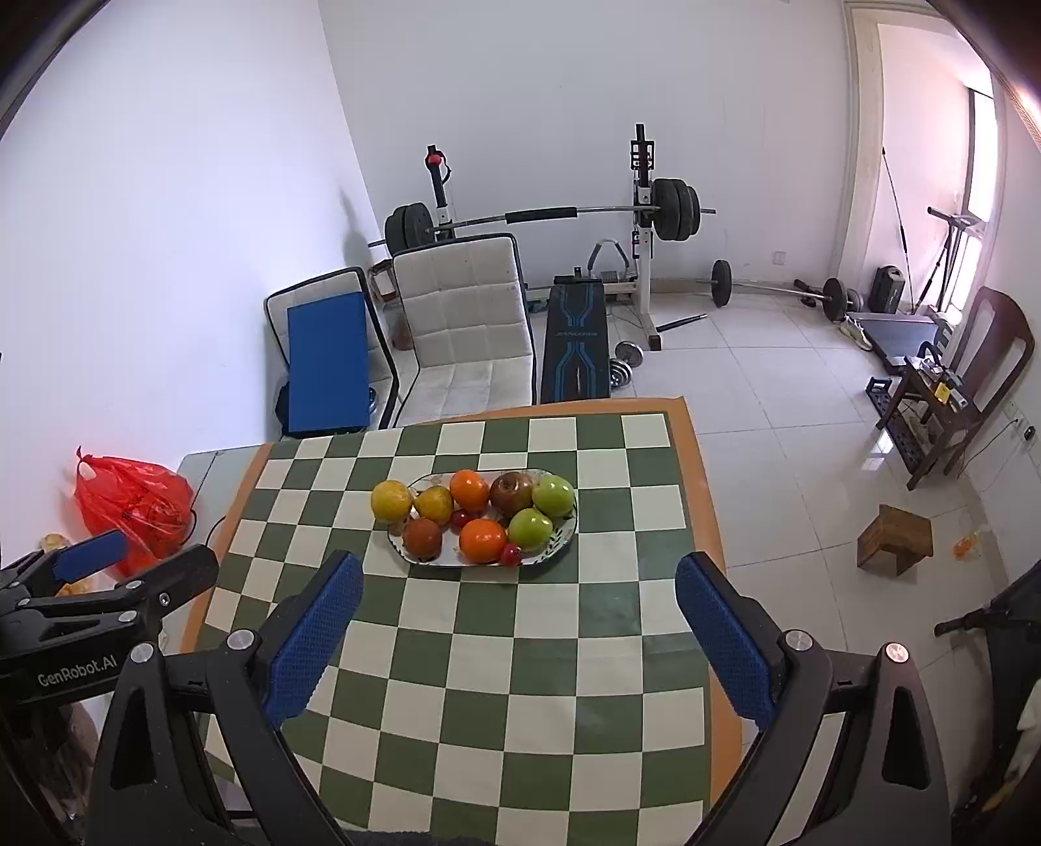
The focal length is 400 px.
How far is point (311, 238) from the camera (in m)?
1.413
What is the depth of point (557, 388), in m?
1.653
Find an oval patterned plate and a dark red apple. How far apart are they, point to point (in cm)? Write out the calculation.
Oval patterned plate: pixel (565, 530), depth ~ 53.0 cm
Dark red apple: pixel (511, 492), depth ~ 53.5 cm
Gap in the image plane ~ 8.9 cm
Depth gap = 53.5 - 53.0 = 0.5 cm
Straight-line distance = sqrt(gap in the image plane**2 + depth gap**2) = sqrt(8.9**2 + 0.5**2) = 8.9 cm
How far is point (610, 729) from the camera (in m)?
0.363
